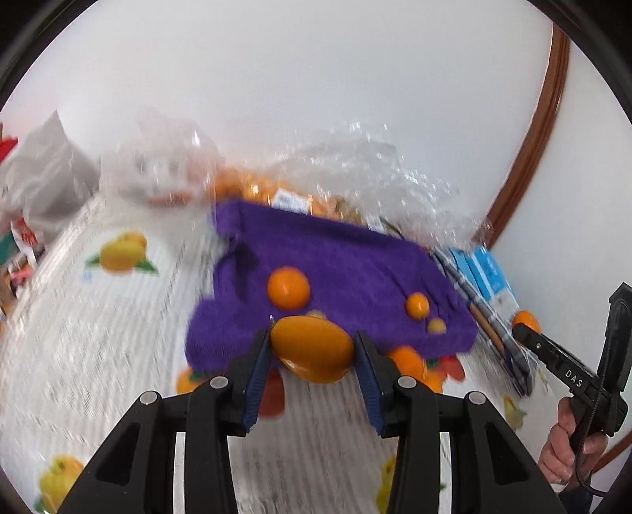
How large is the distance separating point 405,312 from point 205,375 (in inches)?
9.90

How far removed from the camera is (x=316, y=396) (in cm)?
18.1

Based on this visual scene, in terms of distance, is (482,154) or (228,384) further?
(482,154)

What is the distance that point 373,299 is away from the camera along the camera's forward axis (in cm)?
30.1

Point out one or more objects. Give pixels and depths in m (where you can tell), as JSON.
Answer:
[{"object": "worktop", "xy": [98, 316]}, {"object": "smooth yellow-orange fruit", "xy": [311, 348], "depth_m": 0.107}, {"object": "purple towel", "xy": [336, 269], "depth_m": 0.319}]

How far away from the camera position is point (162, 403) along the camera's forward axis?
0.205ft

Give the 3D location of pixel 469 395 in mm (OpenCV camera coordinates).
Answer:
(54, 41, 62)

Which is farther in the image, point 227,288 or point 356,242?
point 356,242

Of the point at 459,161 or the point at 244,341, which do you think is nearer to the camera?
the point at 244,341

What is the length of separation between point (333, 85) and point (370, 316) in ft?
1.324

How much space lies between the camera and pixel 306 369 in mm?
107

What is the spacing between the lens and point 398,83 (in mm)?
355

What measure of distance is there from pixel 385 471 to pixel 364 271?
259mm

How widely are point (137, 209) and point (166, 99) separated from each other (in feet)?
0.751

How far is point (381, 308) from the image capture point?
0.292 m

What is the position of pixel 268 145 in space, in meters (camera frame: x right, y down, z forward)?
(-0.081, -0.236, 0.396)

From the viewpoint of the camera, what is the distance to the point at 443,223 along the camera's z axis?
1.816ft

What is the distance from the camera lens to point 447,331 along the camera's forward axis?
0.818 ft
